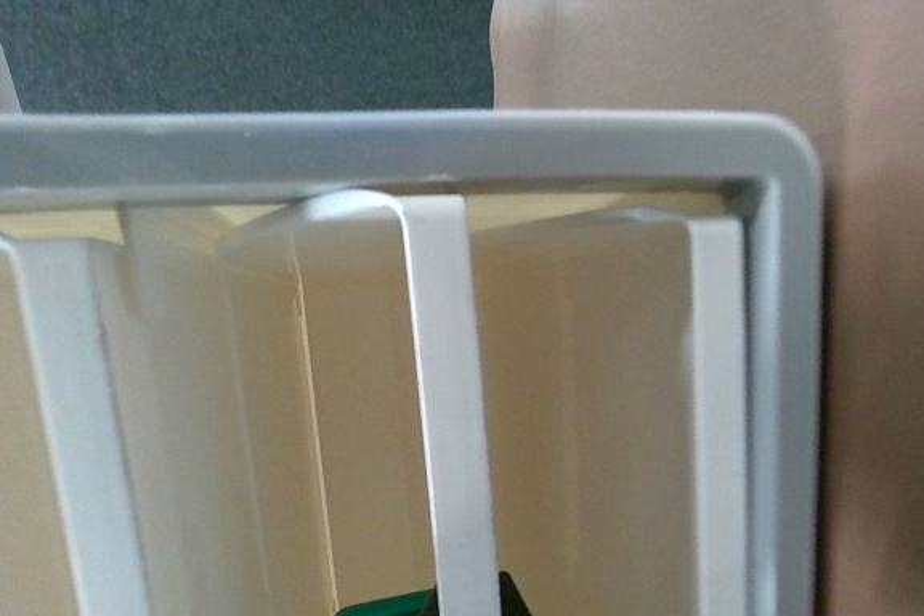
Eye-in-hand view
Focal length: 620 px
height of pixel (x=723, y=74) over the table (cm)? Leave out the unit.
0.0
